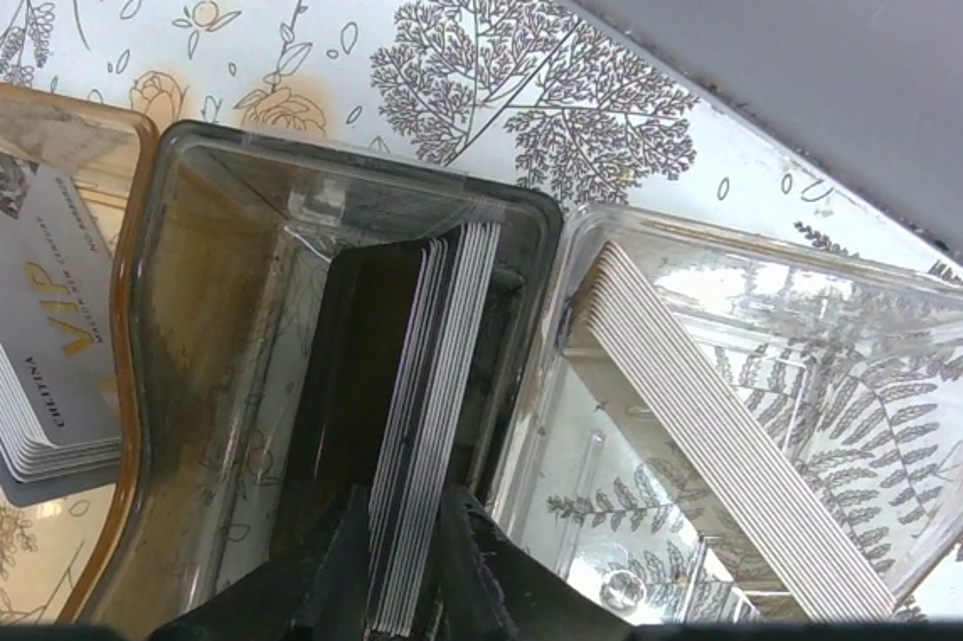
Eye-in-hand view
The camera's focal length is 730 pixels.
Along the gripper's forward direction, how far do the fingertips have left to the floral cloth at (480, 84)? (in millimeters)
About 113 mm, forward only.

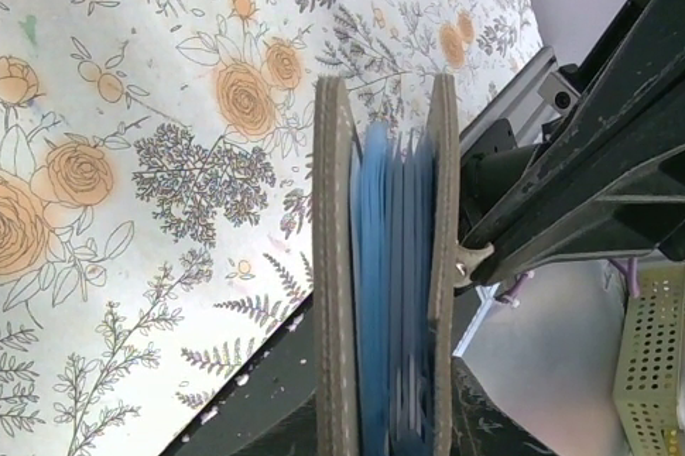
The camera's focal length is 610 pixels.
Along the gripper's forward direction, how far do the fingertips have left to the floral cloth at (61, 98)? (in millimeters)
About 134 mm, forward only.

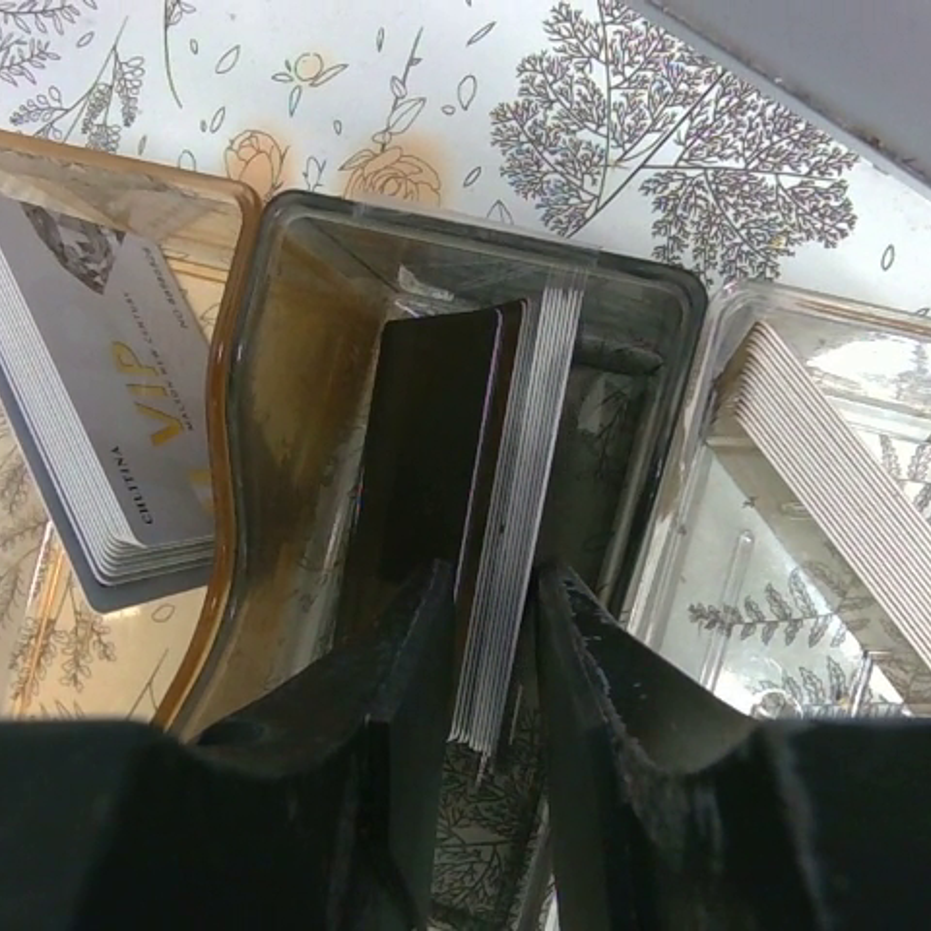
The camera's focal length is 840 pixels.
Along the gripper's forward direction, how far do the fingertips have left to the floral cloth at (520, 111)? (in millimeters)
About 122 mm, forward only.

